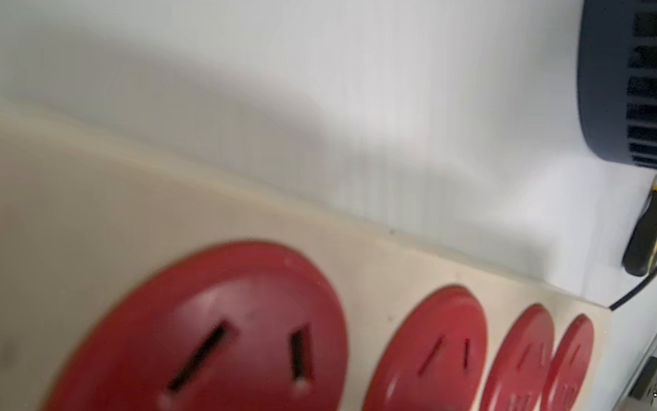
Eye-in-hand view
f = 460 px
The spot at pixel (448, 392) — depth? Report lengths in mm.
Roughly 90mm
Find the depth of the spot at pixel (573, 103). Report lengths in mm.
Roughly 173mm
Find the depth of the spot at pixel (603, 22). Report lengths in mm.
Roughly 156mm
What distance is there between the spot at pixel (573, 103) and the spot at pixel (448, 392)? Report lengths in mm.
Roughly 131mm
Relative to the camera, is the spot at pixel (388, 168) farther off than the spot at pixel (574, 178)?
No
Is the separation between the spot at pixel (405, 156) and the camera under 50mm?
No
